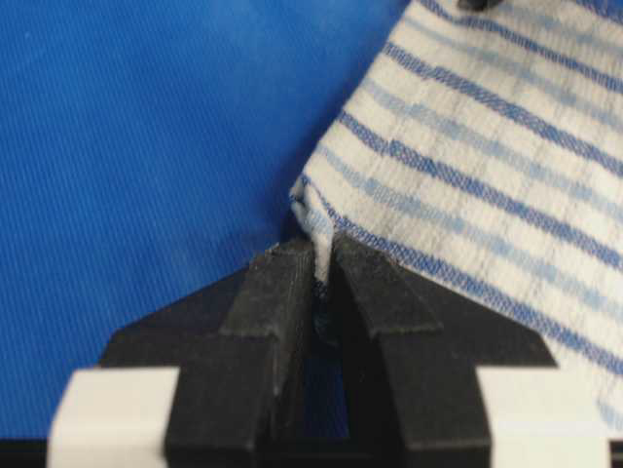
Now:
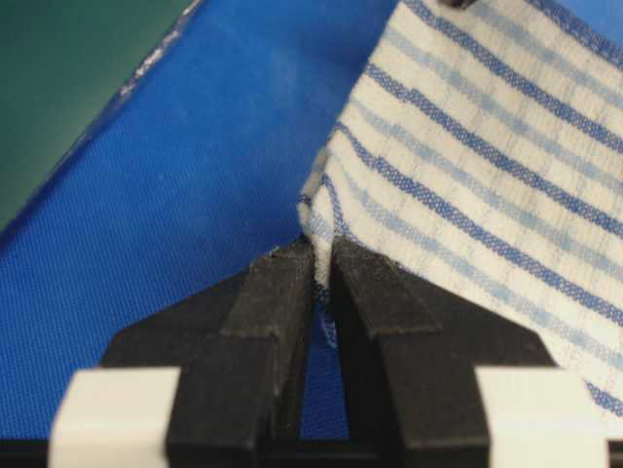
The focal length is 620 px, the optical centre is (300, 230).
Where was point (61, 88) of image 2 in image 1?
out of view
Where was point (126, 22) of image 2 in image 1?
out of view
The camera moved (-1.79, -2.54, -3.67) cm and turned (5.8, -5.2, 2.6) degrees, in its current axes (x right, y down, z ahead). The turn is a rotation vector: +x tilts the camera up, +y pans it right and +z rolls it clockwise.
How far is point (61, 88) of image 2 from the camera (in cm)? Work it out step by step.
Match in image 1: out of view, so can't triangulate
Depth by eye ~ 21.9 cm
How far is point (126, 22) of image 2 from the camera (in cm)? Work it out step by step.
Match in image 1: out of view, so can't triangulate
Depth by eye ~ 23.2 cm
